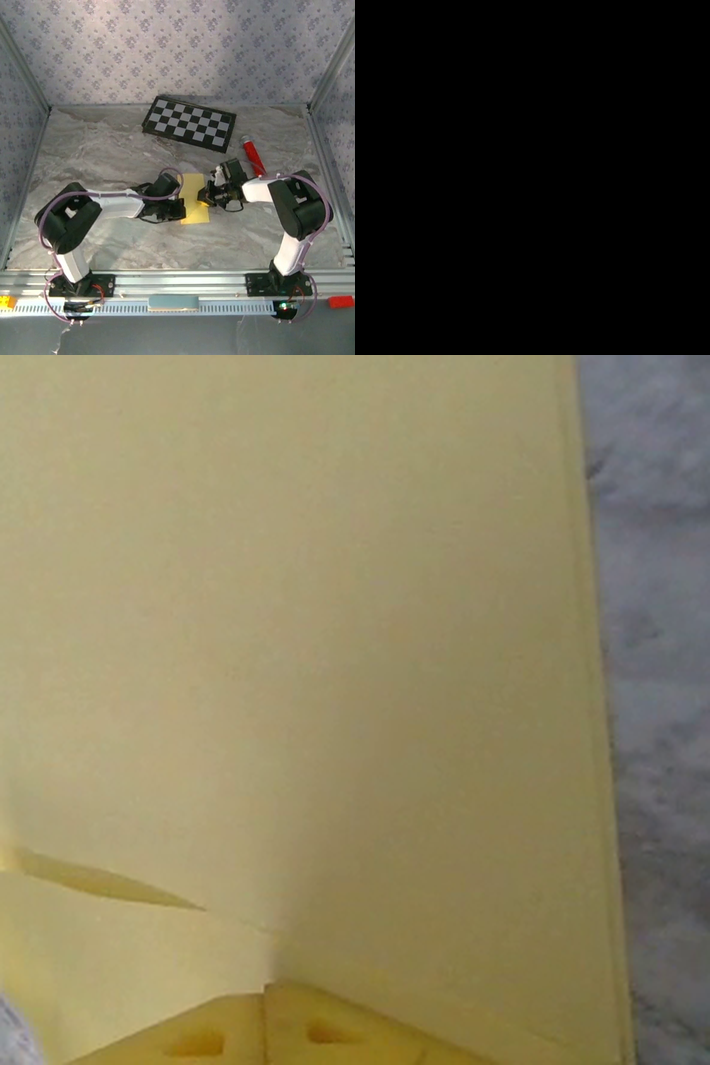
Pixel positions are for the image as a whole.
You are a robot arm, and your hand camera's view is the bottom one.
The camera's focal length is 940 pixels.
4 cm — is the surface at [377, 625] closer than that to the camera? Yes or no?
no
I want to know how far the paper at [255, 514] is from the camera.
about 7.3 cm
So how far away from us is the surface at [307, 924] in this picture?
about 8.7 cm
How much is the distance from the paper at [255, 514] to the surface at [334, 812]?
about 2.5 cm
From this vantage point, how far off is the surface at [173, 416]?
about 7.7 cm
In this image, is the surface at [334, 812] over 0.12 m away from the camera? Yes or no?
no
